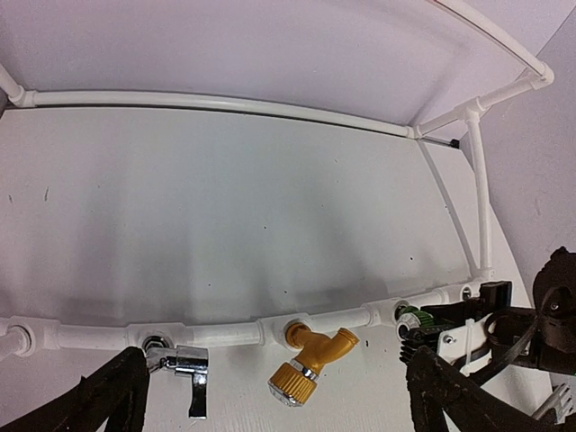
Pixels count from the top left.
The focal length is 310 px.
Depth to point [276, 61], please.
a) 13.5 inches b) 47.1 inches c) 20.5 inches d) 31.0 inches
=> c)
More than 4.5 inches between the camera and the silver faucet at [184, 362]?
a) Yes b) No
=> a)
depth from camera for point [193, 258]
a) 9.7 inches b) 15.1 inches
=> b)
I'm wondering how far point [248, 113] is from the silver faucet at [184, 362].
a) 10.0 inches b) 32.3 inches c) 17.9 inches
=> c)
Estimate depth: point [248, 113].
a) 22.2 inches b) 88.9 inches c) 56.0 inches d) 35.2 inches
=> a)
